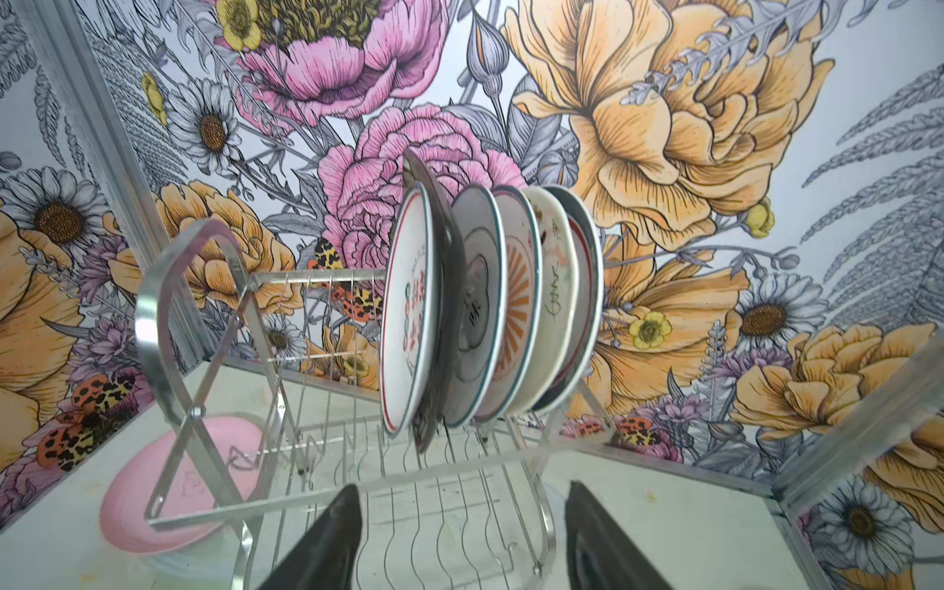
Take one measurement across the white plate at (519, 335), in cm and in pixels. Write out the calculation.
Physical size ~ 15.3 cm
Edges: (504, 411), (520, 192)
Size in pixels = sqrt((520 - 504)**2 + (411 - 192)**2) = 220 px
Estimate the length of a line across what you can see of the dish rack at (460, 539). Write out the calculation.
Physical size ~ 38.4 cm
Edges: (150, 382), (547, 500)
Size in pixels = sqrt((547 - 150)**2 + (500 - 382)**2) = 414 px
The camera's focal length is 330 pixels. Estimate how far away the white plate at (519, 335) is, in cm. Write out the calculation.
Depth = focal length * physical size / size in pixels = 330 * 15.3 / 220 = 22.9 cm
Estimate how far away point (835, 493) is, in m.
0.540
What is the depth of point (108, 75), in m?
0.472
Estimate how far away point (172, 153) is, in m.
0.517
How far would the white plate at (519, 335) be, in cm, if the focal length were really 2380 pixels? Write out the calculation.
Depth = focal length * physical size / size in pixels = 2380 * 15.3 / 220 = 165.5 cm
